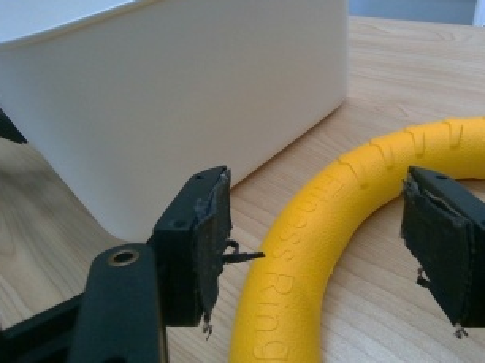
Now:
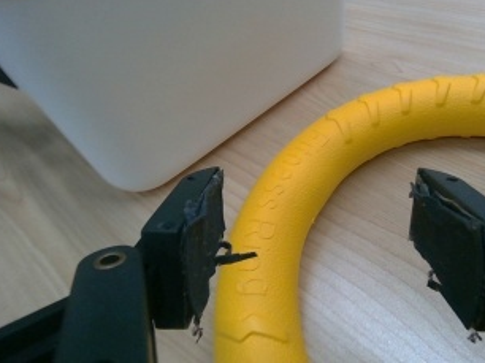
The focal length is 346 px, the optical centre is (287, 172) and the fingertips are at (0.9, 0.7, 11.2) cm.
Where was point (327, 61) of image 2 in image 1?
[333, 105]
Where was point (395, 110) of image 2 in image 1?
[409, 153]
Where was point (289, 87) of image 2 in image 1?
[296, 132]
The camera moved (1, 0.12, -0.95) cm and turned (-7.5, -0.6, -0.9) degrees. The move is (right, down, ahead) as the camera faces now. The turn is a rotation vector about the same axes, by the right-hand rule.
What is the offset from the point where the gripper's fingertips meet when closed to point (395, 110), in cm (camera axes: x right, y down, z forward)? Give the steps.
Same point in image 1: (409, 153)
Lens distortion: small
Corrected for the turn = (409, 153) rotated by (7.5, 0.6, 0.9) degrees = (416, 109)
Shift in x = 416 - 395 = 21 px
Pixels from centre = 416 - 287 = 129 px
Depth = (focal length · move right - pixels from centre · move ahead) / shift = (346 · 1 - 129 · (-0.95)) / 21 = (346 - (-122.55)) / 21 = 468.55 / 21 = 22.3 cm
Right of the camera = (x - centre x) · depth / focal length = (395 - 287) · 22.3 / 346 = 7.0 cm
Down from the camera = (y - centre y) · depth / focal length = (110 - 172) · 22.3 / 346 = -4.0 cm
From the fingertips = (right, down, depth) - fingertips = (7.0, -4.0, 22.3) - (0.9, 0.7, 11.2) = (6.1, -4.7, 11.1) cm
Is that point where the fingertips would close? no
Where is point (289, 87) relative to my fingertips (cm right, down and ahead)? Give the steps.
Same point in image 1: (296, 132)
Lens distortion: small
Corrected for the turn = (296, 132) rotated by (7.5, 0.6, 0.9) degrees = (301, 85)
Shift in x = 301 - 289 = 12 px
Pixels from centre = 301 - 287 = 14 px
Depth = (focal length · move right - pixels from centre · move ahead) / shift = (346 · 1 - 14 · (-0.95)) / 12 = (346 - (-13.3)) / 12 = 359.3 / 12 = 29.9 cm
Right of the camera = (x - centre x) · depth / focal length = (289 - 287) · 29.9 / 346 = 0.2 cm
Down from the camera = (y - centre y) · depth / focal length = (87 - 172) · 29.9 / 346 = -7.3 cm
From the fingertips = (right, down, depth) - fingertips = (0.2, -7.3, 29.9) - (0.9, 0.7, 11.2) = (-0.7, -8.0, 18.7) cm
Is that point where the fingertips would close? no
